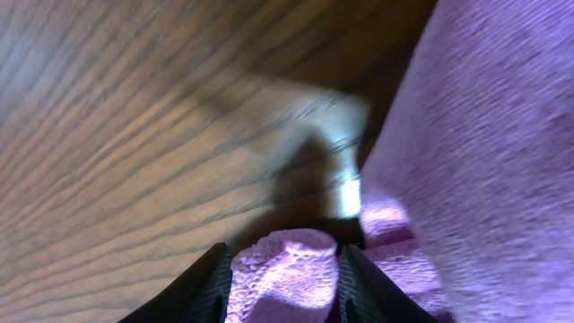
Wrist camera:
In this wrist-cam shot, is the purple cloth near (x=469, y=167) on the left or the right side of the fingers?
Right
